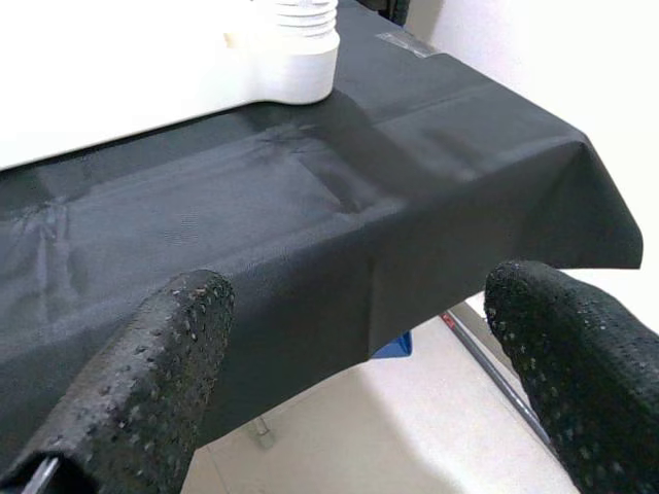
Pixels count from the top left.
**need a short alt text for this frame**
Two dark, bumpy gripper fingers in front of a table draped in black, with a white ribbed object on top.

**Less than 0.1 metres from the camera: is that where the point @ (299, 53) is?**
no

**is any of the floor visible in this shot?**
Yes, a pale floor shows below the table.

**How much distance separates the camera from point (345, 279)?**
about 0.238 metres

**Estimate depth: the black cloth @ (310, 206).**
about 0.236 metres

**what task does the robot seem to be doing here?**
It's not clear from this frame; the gripper is open with nothing between its fingers, near a table with a white object on it.

